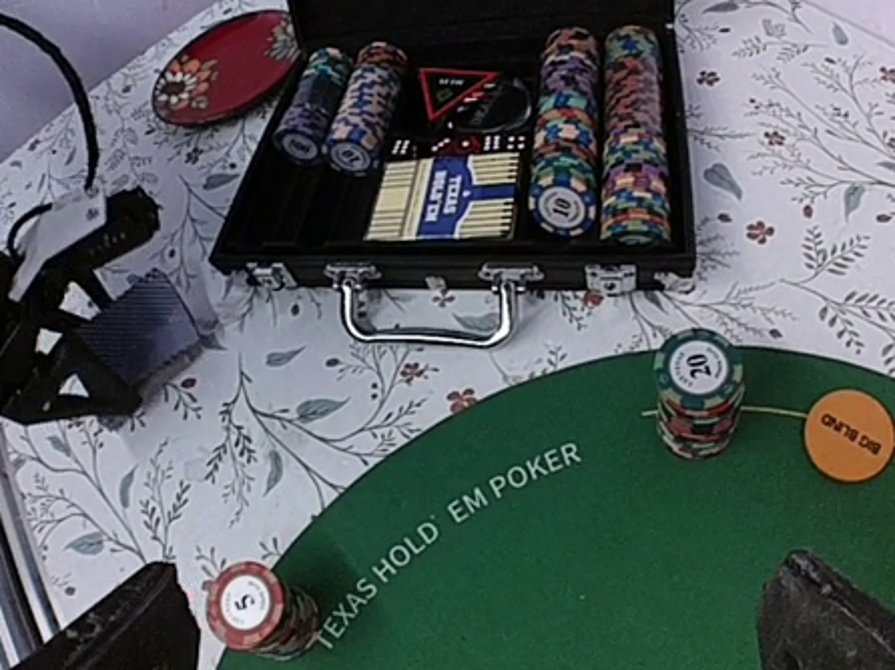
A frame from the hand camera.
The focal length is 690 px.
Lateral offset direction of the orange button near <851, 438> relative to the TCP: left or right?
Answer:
Right
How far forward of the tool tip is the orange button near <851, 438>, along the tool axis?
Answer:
About 16.5 cm
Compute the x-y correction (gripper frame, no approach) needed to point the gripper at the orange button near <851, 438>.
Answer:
18.9 cm to the right, 12.1 cm down
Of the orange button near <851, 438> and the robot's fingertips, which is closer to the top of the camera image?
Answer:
The orange button near <851, 438>
